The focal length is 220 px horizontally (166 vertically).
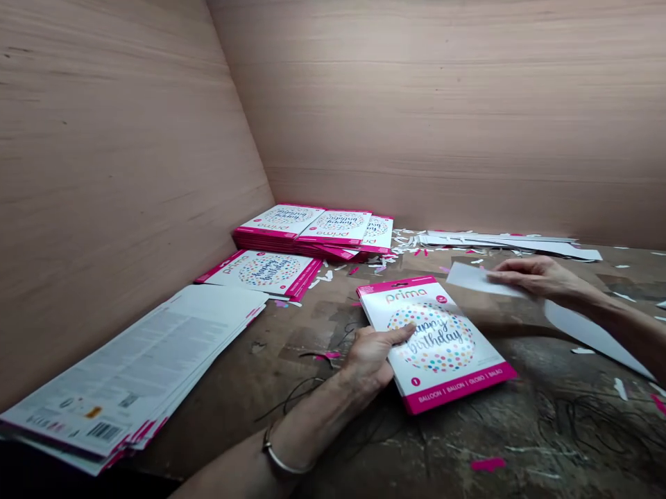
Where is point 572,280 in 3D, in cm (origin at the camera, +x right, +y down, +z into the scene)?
(26.6, 4.6, 20.2)

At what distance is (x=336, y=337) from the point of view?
12.97 inches

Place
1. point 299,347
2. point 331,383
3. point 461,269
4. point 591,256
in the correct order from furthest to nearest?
1. point 591,256
2. point 299,347
3. point 461,269
4. point 331,383

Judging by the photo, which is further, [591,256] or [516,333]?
[591,256]

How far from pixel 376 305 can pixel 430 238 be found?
310 mm

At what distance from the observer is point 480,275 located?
0.274 m

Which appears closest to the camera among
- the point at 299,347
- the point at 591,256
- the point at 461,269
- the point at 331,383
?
the point at 331,383

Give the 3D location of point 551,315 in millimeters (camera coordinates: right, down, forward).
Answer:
(311, 125, 265)

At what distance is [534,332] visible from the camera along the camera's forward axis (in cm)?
29.1

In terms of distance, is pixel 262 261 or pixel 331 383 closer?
pixel 331 383

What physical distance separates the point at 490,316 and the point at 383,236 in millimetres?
291

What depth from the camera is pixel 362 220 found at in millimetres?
534

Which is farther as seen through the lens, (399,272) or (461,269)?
(399,272)

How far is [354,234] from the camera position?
0.475 m

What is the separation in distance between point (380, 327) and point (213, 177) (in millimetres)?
437

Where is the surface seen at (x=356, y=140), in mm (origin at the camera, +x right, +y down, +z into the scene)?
(51, -309, 458)

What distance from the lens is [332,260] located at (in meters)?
0.495

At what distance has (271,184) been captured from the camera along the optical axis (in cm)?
63.6

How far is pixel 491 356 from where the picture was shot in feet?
0.798

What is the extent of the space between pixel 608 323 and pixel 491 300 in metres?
0.166

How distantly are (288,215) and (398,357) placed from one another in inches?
18.21

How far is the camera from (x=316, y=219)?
1.806ft

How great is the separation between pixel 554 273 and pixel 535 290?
0.034 meters
